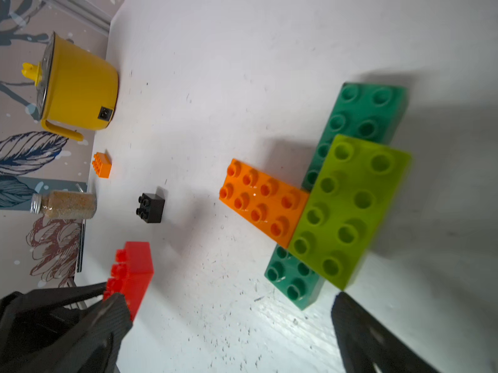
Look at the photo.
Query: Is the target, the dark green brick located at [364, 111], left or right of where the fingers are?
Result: Right
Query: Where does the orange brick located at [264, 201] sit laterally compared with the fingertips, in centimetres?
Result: Right by 2.1 centimetres
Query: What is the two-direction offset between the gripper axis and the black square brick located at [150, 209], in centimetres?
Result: Left by 10.5 centimetres, down by 6.2 centimetres
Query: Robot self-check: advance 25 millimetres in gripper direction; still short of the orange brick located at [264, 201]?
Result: Yes
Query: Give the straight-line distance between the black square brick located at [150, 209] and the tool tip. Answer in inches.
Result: 8.2 inches
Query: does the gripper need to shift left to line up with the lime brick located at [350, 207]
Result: No
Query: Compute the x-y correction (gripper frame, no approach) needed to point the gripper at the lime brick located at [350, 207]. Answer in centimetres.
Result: Right by 5.6 centimetres, up by 3.5 centimetres
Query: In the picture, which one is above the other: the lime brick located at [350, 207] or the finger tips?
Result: The lime brick located at [350, 207]
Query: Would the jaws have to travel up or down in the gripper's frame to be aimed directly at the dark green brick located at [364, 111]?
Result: Up
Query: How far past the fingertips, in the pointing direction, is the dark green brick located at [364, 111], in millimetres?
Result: 57 millimetres
